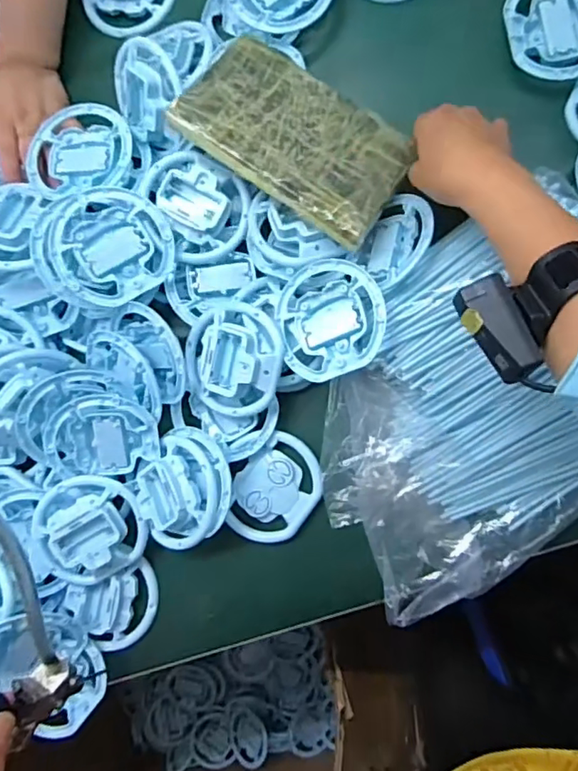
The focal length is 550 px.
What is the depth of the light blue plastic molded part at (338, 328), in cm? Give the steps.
Edge pixels: (326, 259), (326, 382)
True size ≈ 10.7 cm
Size in pixels = 382 − 259 = 123 px
Distance from the camera = focal length × true size ÷ size in pixels = 550 × 10.7 ÷ 123 = 47.8 cm
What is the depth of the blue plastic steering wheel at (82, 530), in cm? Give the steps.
Edge pixels: (31, 530), (148, 530)
True size ≈ 11.1 cm
Size in pixels = 148 − 31 = 117 px
Distance from the camera = focal length × true size ÷ size in pixels = 550 × 11.1 ÷ 117 = 52.2 cm
